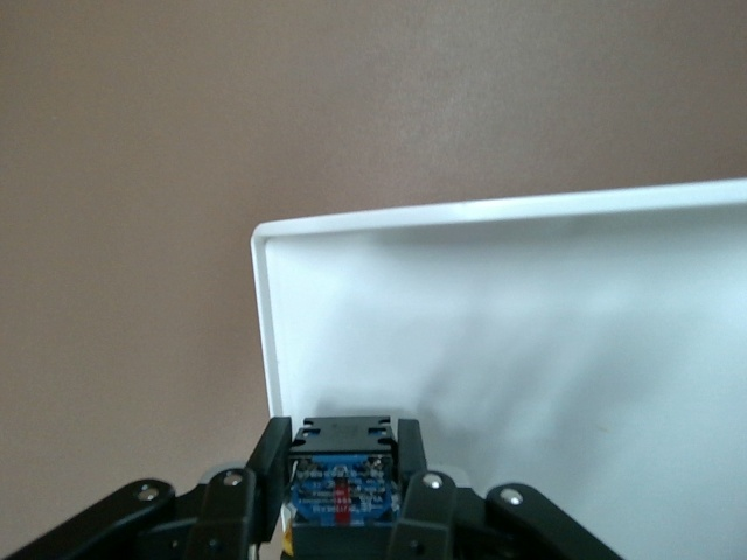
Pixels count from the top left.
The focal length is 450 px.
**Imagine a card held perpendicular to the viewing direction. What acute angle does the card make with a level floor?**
14 deg.

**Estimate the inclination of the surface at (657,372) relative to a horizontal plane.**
6 deg.

